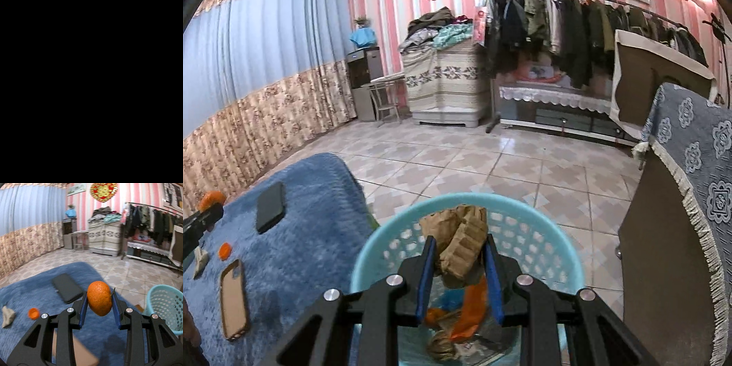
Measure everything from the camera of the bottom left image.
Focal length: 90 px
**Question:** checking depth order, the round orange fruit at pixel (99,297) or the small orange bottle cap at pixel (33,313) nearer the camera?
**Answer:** The round orange fruit.

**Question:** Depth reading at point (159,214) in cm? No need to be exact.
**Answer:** 100 cm.

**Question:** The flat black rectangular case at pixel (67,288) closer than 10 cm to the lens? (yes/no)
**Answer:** No.

